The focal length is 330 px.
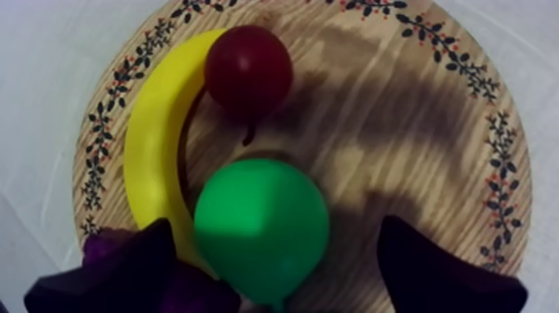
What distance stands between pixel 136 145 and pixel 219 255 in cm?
7.7

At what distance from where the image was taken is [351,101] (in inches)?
7.21

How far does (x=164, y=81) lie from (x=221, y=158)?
0.06m

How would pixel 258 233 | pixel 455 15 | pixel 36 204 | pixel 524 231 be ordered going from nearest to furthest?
1. pixel 258 233
2. pixel 524 231
3. pixel 455 15
4. pixel 36 204

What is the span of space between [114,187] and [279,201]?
0.13m

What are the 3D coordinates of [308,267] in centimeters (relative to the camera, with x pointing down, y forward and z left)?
(5.0, 14.2, -0.9)

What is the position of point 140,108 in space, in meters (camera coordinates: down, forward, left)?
(-0.028, 0.165, 0.082)

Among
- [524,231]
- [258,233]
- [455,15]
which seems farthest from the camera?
[455,15]

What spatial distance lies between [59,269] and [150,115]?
6.73 inches

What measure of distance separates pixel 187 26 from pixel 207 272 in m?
0.15

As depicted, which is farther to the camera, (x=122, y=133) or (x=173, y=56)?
(x=122, y=133)

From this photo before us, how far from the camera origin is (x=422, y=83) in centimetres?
17.5

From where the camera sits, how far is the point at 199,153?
193 millimetres

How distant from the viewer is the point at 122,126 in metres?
0.19

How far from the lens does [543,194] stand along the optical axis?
163 mm

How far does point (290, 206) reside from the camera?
0.444ft

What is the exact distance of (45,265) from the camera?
0.697 ft

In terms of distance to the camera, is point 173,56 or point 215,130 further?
point 215,130

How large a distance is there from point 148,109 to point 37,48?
0.20m

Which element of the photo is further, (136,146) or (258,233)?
(136,146)

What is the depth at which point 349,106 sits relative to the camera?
0.601ft

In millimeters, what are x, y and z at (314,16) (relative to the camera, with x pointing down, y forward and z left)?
(-88, 187, -16)

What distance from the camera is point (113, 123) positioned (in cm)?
19.5
